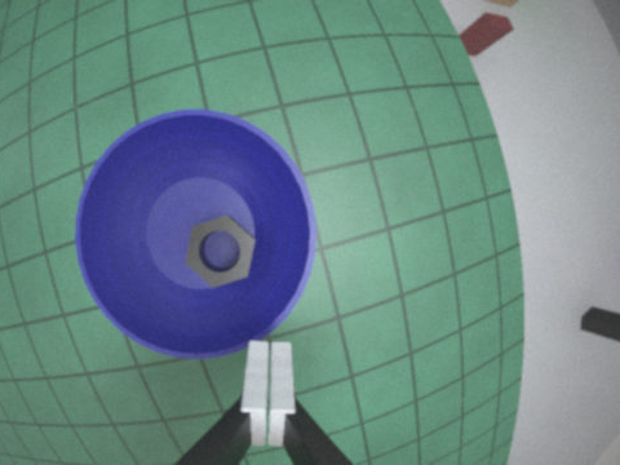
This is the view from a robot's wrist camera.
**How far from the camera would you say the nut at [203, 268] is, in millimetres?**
140 millimetres.

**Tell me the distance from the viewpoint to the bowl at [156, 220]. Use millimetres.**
153 millimetres.

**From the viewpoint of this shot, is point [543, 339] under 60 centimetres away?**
No.

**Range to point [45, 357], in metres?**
0.14 metres.

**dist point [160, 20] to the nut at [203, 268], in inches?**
7 inches.

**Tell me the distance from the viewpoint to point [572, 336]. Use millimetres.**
1447 millimetres.

